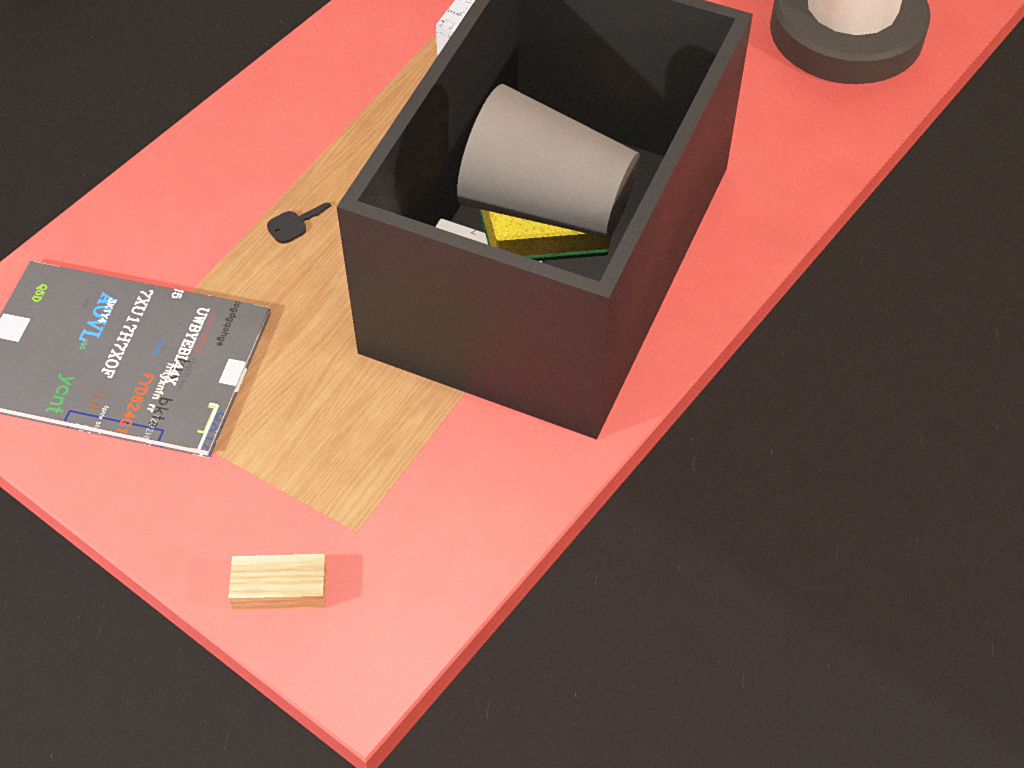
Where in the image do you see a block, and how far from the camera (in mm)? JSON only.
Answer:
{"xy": [278, 582], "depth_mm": 1026}

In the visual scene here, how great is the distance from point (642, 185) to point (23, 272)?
1.676ft

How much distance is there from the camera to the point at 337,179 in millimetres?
1266

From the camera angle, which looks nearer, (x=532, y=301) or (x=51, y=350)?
(x=532, y=301)

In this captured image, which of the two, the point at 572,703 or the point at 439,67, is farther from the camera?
the point at 572,703

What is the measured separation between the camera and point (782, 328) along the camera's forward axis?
2011 mm

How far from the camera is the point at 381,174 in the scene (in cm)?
105.2

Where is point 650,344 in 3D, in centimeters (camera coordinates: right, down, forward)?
(10.8, -3.1, 116.6)

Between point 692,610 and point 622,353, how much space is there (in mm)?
748

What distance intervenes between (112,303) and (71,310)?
0.032 m

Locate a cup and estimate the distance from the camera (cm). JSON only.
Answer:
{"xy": [544, 167], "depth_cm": 103.1}

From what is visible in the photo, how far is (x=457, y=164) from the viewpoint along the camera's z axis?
1.201m

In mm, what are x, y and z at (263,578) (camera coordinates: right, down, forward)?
(-171, 134, 1028)

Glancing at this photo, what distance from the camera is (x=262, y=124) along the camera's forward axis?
4.278 feet

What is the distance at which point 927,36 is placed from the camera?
136.8 cm

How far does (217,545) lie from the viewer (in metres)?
1.064

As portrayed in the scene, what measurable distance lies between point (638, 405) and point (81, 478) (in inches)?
16.42

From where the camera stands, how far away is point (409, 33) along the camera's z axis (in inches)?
53.96

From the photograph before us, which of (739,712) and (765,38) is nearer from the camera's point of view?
(765,38)
